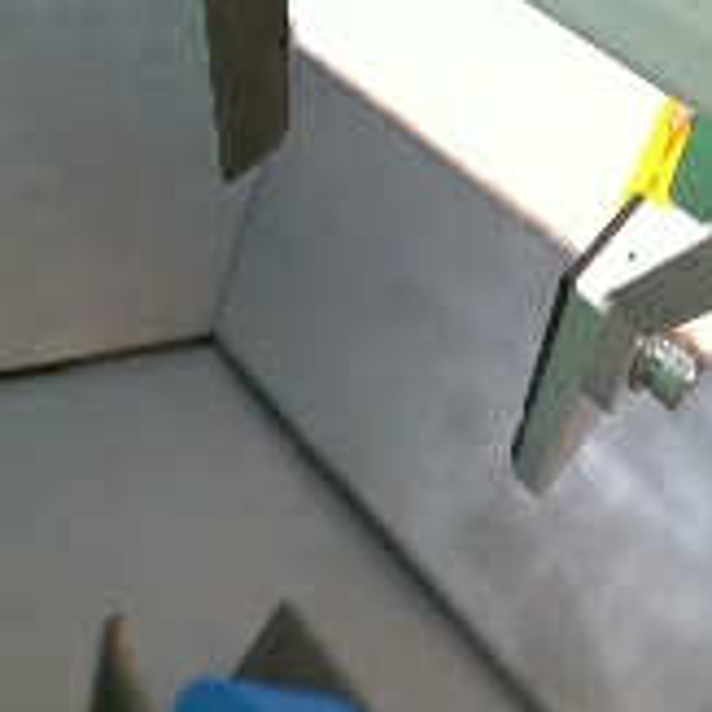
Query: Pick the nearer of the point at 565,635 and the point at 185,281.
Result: point at 565,635
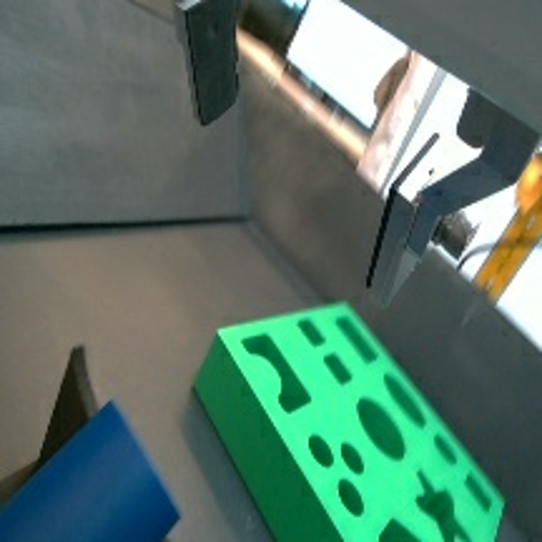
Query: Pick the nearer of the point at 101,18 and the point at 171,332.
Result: point at 171,332
